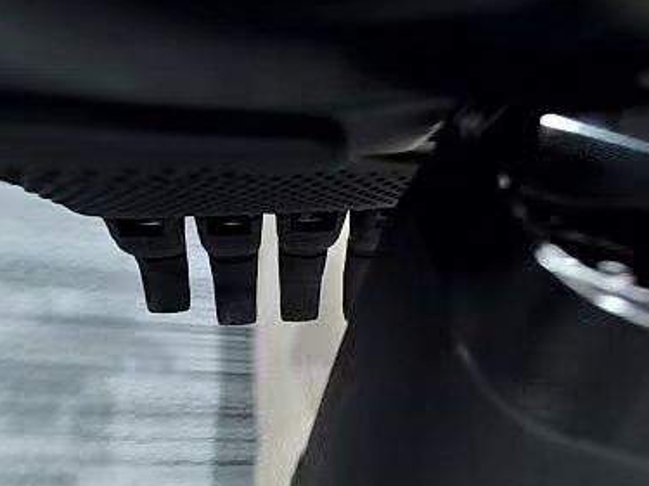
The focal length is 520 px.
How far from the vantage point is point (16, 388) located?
1.897 ft

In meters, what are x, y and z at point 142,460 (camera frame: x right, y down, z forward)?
(-0.218, 0.262, 0.601)

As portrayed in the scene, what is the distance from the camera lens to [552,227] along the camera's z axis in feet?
0.209

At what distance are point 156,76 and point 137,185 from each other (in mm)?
27

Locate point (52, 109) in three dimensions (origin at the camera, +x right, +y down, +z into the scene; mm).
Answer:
(-32, -16, 60)

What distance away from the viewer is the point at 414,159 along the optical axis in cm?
7.8

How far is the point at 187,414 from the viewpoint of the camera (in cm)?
63.2

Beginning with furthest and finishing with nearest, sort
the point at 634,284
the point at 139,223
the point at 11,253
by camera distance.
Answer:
the point at 11,253, the point at 139,223, the point at 634,284

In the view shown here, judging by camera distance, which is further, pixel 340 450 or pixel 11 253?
pixel 11 253

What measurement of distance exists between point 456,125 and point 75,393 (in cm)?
64.6

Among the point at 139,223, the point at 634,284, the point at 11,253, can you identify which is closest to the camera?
the point at 634,284

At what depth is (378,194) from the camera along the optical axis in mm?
87

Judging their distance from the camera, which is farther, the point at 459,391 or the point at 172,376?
the point at 172,376

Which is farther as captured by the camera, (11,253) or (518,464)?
(11,253)

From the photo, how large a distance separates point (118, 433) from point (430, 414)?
0.629 metres

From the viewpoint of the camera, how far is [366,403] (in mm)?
74

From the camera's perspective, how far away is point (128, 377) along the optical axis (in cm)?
62.1

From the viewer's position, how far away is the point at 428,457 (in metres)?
0.068

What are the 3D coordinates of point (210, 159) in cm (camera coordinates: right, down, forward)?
(-1.6, -1.1, 7.1)

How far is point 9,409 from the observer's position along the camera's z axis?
1.874ft

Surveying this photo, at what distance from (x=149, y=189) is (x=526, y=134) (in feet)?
0.179

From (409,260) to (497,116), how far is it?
0.020 meters

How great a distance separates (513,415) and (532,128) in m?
0.033
